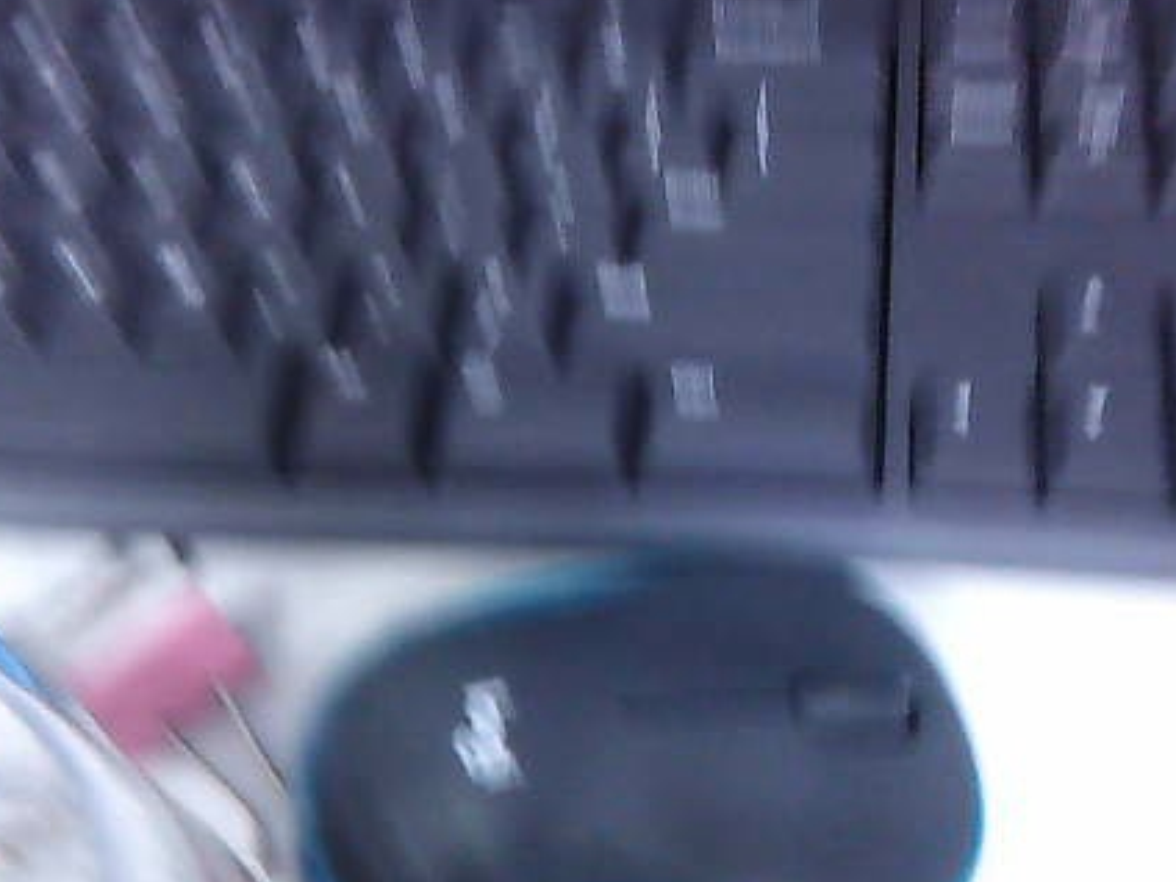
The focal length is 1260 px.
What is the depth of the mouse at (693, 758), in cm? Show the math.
Physical size ≈ 9.2 cm
Edges: (298, 810), (961, 724)
Size in pixels = √((961 - 298)² + (810 - 724)²) = 669 px
Distance = focal length × physical size / size in pixels = 1260 × 9.2 / 669 = 17.3 cm
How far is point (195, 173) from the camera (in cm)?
23.6
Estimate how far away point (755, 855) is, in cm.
15.7
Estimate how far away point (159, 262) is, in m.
0.23
